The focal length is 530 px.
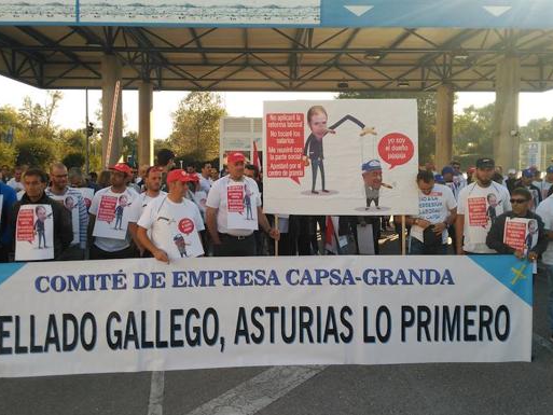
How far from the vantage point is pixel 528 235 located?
501cm

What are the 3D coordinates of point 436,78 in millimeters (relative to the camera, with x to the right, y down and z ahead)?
(6932, -5626, 23472)

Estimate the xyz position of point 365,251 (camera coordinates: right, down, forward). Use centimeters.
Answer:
(122, 60, 733)

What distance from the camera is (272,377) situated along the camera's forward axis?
4532 millimetres

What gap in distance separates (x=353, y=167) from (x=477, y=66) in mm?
19068

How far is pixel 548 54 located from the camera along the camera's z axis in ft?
66.9

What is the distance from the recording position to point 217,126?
134 feet

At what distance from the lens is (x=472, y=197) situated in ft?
19.2

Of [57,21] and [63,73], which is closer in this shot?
[57,21]

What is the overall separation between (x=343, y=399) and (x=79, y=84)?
2241cm

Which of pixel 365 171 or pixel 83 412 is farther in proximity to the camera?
pixel 365 171

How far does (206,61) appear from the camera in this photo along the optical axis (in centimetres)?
2079

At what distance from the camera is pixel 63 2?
10045 mm

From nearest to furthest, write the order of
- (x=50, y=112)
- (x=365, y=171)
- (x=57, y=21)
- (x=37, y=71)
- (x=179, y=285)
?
(x=179, y=285) < (x=365, y=171) < (x=57, y=21) < (x=37, y=71) < (x=50, y=112)

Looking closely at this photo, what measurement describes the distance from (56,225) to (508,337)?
4.22 meters

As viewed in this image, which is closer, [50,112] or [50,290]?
[50,290]

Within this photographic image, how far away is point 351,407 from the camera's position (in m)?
3.95

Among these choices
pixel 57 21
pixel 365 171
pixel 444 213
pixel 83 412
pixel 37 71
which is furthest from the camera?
pixel 37 71

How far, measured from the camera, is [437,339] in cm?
478

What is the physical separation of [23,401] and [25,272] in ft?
3.34

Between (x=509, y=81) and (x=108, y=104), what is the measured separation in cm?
1359

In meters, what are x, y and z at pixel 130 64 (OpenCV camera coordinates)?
(-5.20, -5.13, 18.98)

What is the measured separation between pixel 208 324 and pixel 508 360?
2684 millimetres
